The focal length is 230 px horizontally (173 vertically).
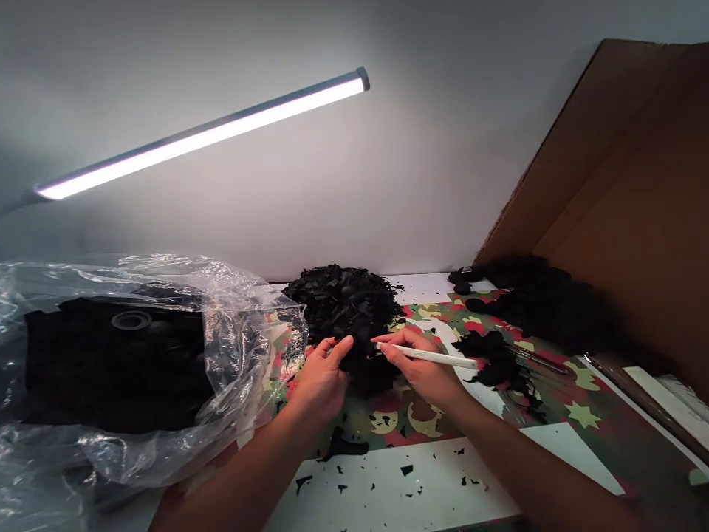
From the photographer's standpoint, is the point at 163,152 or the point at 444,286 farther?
the point at 444,286

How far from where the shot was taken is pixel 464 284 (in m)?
0.549

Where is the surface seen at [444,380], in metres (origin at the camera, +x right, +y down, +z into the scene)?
(0.105, 0.175, 0.266)

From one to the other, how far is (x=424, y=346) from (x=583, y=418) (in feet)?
0.913

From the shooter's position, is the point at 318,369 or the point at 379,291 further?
the point at 379,291

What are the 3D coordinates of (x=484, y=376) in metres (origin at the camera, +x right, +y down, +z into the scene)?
(0.212, 0.238, 0.369)

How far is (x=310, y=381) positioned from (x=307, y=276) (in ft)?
0.991

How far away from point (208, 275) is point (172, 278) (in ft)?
0.151

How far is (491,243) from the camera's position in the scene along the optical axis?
55.9cm

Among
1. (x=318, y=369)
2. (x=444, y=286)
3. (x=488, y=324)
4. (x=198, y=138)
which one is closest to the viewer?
(x=198, y=138)

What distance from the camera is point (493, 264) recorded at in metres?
0.592

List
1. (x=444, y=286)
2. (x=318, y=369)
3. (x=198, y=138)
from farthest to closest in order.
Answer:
(x=444, y=286)
(x=318, y=369)
(x=198, y=138)

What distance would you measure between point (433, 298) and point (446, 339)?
134 mm

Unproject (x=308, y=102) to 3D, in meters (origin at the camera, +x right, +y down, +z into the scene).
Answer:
(-0.046, -0.221, 0.230)

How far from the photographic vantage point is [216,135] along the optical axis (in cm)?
23.9

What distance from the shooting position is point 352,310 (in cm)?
46.4

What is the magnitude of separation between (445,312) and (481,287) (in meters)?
0.153

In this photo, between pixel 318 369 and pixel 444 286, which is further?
pixel 444 286

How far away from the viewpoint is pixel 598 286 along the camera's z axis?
426 mm

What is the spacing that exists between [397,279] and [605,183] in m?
0.475

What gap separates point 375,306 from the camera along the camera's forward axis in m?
0.465

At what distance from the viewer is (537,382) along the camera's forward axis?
35.8 centimetres

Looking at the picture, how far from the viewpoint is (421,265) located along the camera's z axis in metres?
0.605
